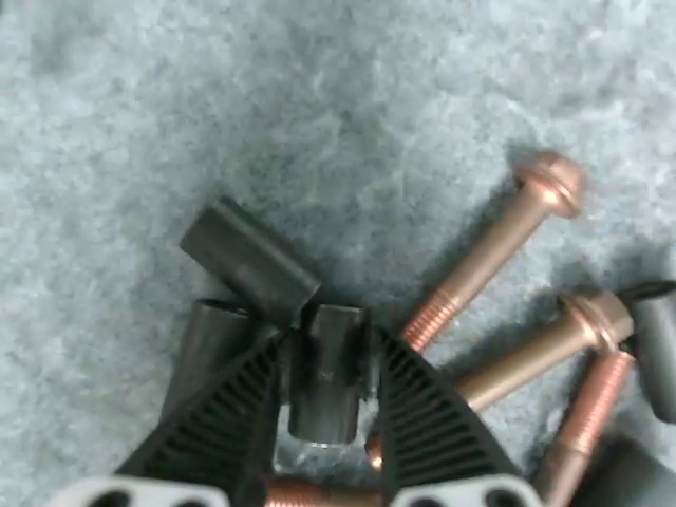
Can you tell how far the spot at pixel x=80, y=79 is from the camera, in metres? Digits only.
0.124
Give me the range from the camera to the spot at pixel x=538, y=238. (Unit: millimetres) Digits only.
133
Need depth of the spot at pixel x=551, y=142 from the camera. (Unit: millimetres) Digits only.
130
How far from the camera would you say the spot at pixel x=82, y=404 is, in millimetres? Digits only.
131
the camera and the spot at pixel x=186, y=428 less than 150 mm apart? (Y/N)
Y
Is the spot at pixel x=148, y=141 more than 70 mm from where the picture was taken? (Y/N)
Y
